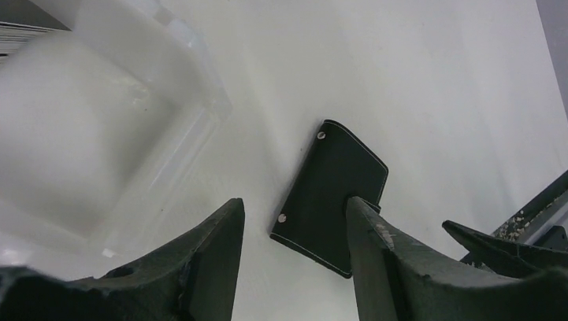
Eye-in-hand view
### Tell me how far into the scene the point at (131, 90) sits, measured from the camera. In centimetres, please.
21.9 cm.

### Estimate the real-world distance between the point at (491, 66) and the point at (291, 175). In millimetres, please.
324 mm.

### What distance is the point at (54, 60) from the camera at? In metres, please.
0.201 m.

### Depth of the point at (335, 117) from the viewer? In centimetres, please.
29.3 cm.

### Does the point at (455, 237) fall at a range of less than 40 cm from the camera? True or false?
True.

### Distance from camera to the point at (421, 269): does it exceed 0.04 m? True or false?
True.

